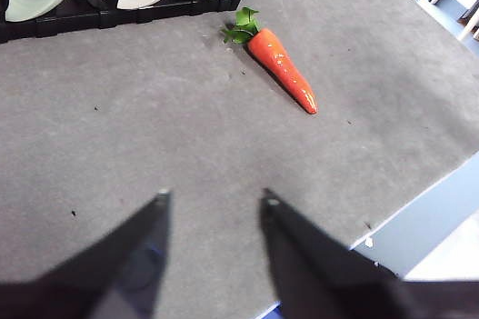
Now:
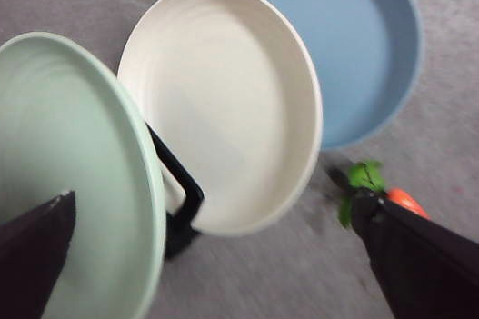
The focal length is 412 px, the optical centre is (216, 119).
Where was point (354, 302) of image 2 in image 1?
[222, 82]
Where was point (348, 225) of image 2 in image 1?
[230, 49]
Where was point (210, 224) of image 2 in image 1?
[130, 3]
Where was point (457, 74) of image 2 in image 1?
[342, 5]
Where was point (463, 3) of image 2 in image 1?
out of view
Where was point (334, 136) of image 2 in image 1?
out of view
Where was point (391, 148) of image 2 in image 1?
[276, 25]
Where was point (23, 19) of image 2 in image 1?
out of view
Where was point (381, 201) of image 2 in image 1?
on the gripper
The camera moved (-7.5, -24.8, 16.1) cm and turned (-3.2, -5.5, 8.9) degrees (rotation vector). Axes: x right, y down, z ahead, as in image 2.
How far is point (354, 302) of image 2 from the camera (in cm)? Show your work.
In image 1: (222, 82)
Lens distortion: small
Corrected for the turn = (222, 82) rotated by (3.2, 5.5, -8.9) degrees = (254, 55)
Parallax in y = 55 − 302 = -247 px
Pixels from centre = 55 − 119 = -64 px
Depth = (focal length × move down − pixels from centre × move ahead) / parallax = (412 × (-24.8) − (-64) × 16.1) / (-247) = (-10217.6 − (-1030.4)) / (-247) = -9187.2 / (-247) = 37.2 cm
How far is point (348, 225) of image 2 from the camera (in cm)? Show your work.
In image 1: (230, 49)
Lens distortion: small
Corrected for the turn = (230, 49) rotated by (3.2, 5.5, -8.9) degrees = (257, 20)
Parallax in y = 20 − 225 = -205 px
Pixels from centre = 20 − 119 = -99 px
Depth = (focal length × move down − pixels from centre × move ahead) / parallax = (412 × (-24.8) − (-99) × 16.1) / (-205) = (-10217.6 − (-1593.9)) / (-205) = -8623.7 / (-205) = 42.1 cm
